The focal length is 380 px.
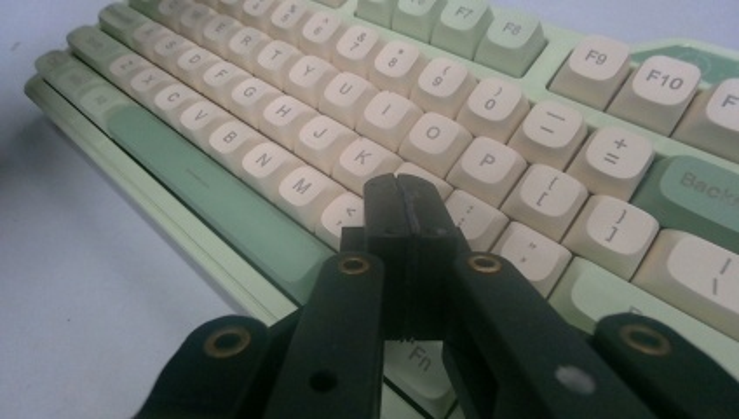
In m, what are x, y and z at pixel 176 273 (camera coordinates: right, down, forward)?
(-0.074, 0.025, 0.146)

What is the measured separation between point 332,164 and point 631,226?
3.39 inches

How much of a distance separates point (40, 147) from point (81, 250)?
7.7cm

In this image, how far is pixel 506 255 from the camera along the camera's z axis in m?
0.098

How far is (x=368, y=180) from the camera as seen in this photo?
0.115m

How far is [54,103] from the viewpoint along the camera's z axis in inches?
6.90

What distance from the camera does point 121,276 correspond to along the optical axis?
0.150 metres

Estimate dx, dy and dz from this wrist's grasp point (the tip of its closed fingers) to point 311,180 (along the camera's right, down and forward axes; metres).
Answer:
(-0.027, -0.016, 0.008)

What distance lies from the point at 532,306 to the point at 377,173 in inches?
2.63

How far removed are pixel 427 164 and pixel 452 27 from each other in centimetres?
5.3

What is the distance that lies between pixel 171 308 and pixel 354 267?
9.9 cm

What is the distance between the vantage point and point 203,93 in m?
0.157

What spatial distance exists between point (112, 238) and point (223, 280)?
76 millimetres

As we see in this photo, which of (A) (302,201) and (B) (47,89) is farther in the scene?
(B) (47,89)

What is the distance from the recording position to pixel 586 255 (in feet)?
0.322

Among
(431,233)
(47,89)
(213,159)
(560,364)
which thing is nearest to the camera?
(560,364)

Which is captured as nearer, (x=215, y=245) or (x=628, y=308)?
(x=628, y=308)

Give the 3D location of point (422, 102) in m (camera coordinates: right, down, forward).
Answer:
(0.018, -0.036, 0.128)

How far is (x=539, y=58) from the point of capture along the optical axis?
130mm

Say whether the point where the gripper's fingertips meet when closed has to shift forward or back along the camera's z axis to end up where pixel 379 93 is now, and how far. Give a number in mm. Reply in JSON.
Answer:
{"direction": "forward", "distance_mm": 22}

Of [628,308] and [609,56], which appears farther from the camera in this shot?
[609,56]

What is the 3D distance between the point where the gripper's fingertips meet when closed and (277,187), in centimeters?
4.1

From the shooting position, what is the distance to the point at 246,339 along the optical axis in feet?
0.192

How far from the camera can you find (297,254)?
0.365 feet

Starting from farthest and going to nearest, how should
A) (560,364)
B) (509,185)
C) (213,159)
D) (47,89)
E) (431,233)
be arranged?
(47,89), (213,159), (509,185), (431,233), (560,364)

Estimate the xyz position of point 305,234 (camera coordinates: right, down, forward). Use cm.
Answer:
(-1.9, 0.8, 11.5)

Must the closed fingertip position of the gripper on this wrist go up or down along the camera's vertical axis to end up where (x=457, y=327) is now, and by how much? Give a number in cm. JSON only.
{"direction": "down", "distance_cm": 1.7}
